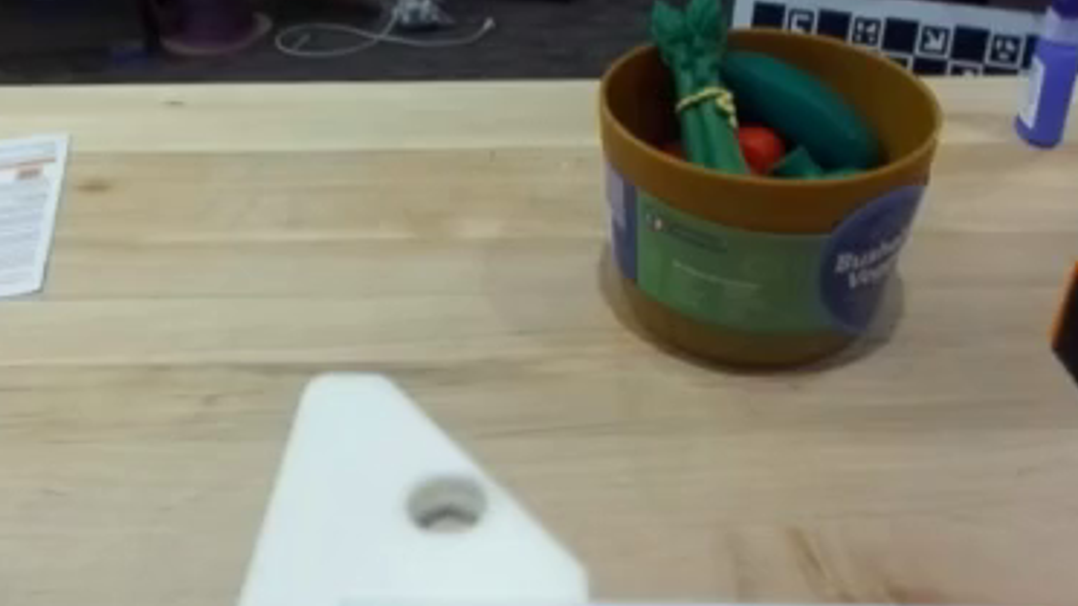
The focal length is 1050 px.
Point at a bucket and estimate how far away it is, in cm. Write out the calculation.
Position in the image: (751, 253)
Edges: (609, 198), (920, 198)
Span in the image = 920 - 609 = 311 px
Actual span: about 12.1 cm
Depth = focal length * actual span / span in the image = 1050 * 12.1 / 311 = 40.9 cm
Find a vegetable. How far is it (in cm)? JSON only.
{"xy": [792, 102], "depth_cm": 47.1}
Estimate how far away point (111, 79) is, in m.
2.95
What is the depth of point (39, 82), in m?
2.93
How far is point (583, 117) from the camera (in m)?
0.64
